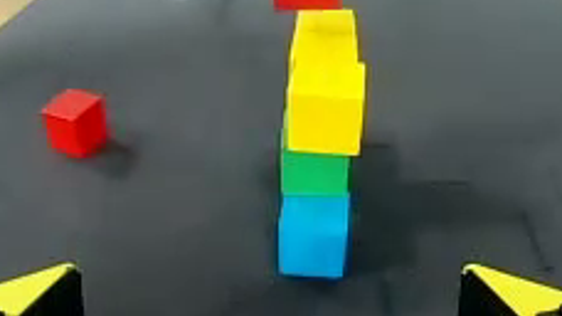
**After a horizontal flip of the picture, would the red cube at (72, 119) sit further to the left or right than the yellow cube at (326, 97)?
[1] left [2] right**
[2]

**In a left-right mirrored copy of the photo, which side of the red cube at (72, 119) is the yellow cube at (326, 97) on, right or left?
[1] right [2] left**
[2]

